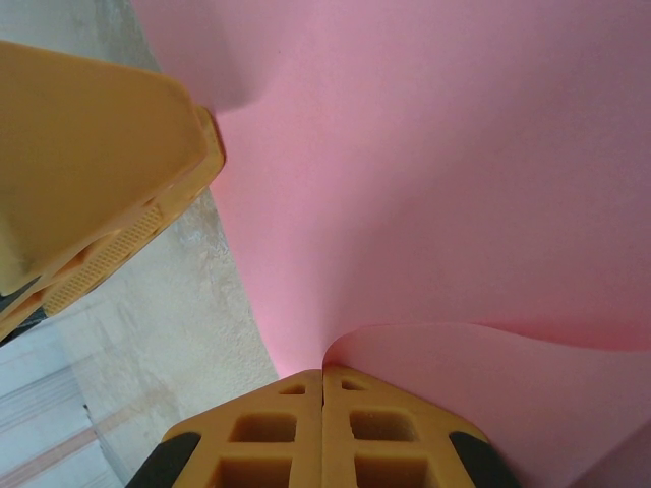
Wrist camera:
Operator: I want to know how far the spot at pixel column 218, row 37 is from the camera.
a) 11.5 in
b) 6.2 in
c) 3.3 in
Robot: c
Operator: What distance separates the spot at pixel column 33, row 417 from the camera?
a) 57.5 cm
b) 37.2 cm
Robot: a
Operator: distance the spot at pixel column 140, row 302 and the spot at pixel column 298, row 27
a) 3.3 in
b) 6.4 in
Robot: b
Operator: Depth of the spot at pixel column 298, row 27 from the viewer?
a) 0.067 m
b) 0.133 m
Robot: a
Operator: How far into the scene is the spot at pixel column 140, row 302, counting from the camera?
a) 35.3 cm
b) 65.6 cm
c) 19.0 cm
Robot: c
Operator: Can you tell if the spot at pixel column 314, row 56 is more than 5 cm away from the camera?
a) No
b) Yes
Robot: b
